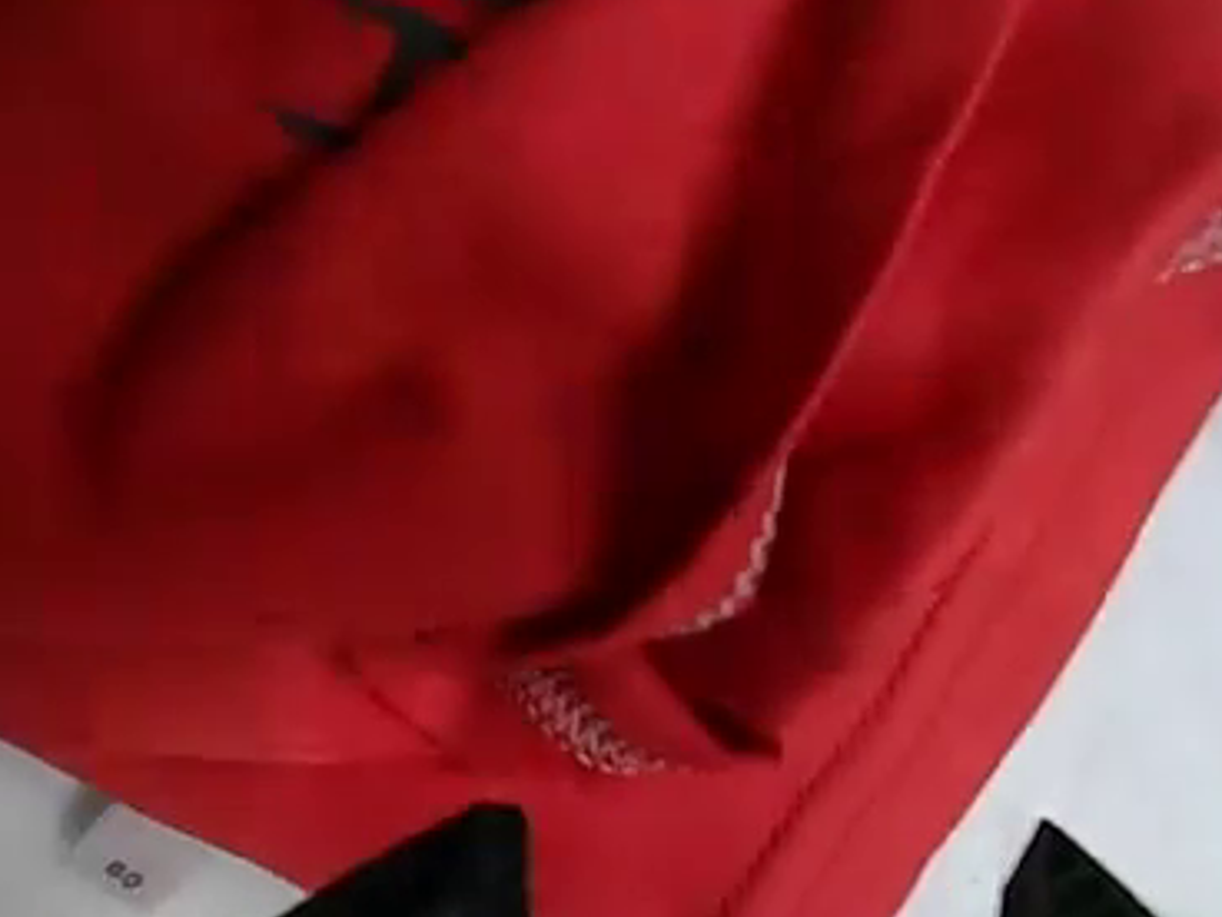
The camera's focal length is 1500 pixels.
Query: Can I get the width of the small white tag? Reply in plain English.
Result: I'd estimate 0.014 meters.
